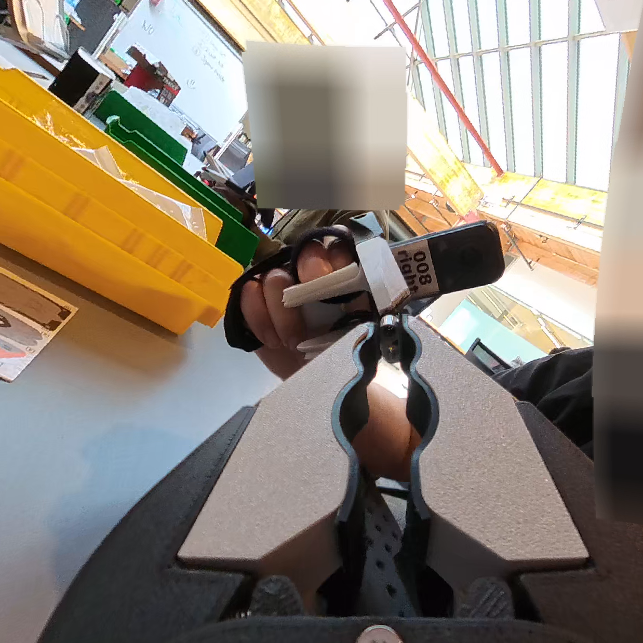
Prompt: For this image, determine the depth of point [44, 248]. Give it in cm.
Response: 41.5

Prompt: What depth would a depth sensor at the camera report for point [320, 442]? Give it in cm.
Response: 8.4

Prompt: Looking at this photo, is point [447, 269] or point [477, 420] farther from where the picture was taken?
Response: point [447, 269]

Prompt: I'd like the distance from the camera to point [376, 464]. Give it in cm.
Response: 43.0

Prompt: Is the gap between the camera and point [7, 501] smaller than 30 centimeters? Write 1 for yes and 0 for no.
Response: 1

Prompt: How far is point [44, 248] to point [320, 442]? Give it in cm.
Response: 41.0

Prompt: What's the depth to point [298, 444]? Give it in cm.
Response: 8.5

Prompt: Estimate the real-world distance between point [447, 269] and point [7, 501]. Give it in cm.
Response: 27.4

